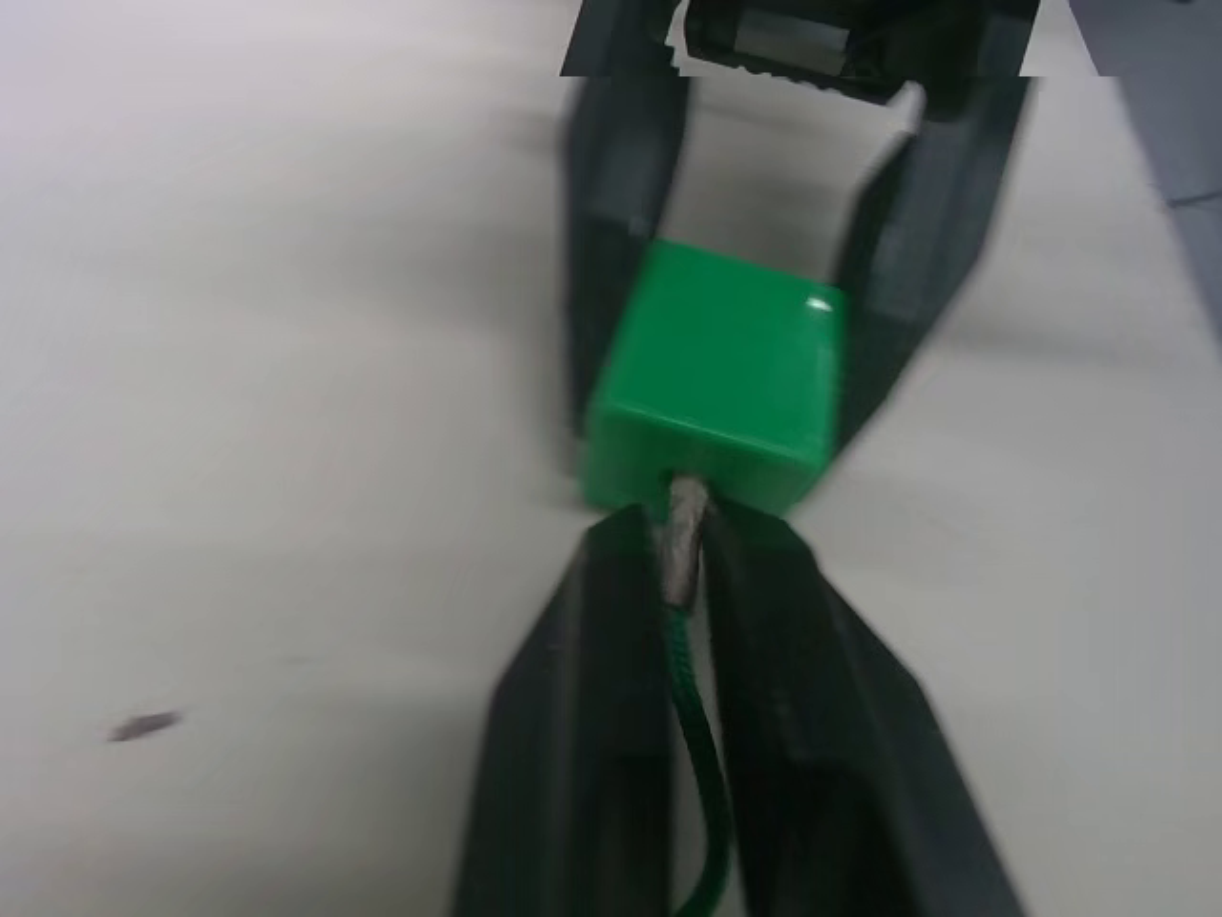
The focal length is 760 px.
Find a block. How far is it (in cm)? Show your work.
Pixel: (718, 383)
Opposite edges: (604, 370), (837, 402)
Span in pixels = √((837 - 604)² + (402 - 370)²) = 235 px
True span ≈ 3.1 cm
Depth = focal length × true span / span in pixels = 760 × 3.1 / 235 = 10.0 cm
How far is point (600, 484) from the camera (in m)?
0.107
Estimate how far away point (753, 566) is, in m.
0.075
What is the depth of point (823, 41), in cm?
11.6
